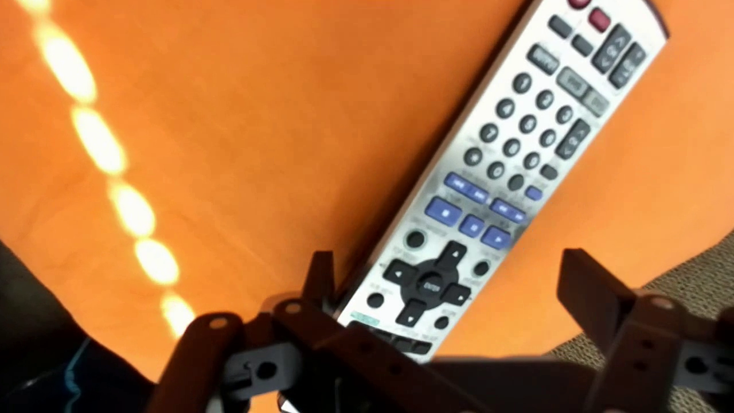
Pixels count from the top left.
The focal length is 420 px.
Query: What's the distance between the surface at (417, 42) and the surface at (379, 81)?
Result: 17mm
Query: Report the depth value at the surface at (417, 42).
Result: 133mm
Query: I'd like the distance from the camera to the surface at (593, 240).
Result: 192mm
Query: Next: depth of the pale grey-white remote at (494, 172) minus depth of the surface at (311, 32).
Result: 24mm
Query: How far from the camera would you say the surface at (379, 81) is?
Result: 137mm
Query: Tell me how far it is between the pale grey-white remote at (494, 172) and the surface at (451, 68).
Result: 40mm
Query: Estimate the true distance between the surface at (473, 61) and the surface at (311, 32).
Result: 53mm
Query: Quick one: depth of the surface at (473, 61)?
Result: 139mm
